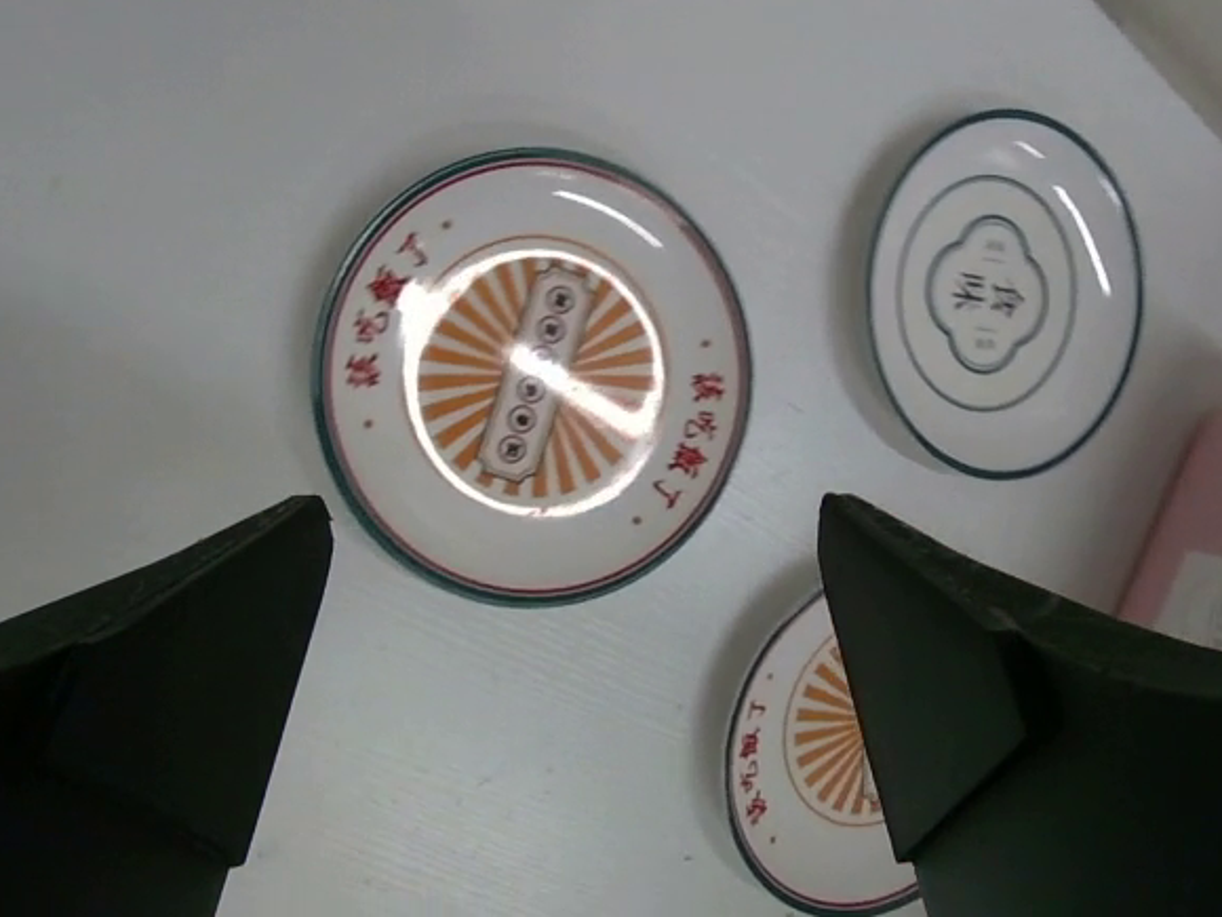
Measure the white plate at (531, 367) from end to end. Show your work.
True size ≈ 17.8 cm
Opposite edges: (444, 580), (620, 169)
Size in pixels = sqrt((620 - 444)^2 + (580 - 169)^2) = 447 px
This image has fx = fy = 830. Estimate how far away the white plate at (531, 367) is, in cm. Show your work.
Distance = focal length * true size / size in pixels = 830 * 17.8 / 447 = 33.1 cm
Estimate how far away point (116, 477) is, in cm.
28.7
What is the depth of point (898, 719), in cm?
11.2
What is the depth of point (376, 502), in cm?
31.2
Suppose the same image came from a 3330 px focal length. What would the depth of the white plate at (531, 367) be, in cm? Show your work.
Distance = focal length * true size / size in pixels = 3330 * 17.8 / 447 = 132.6 cm
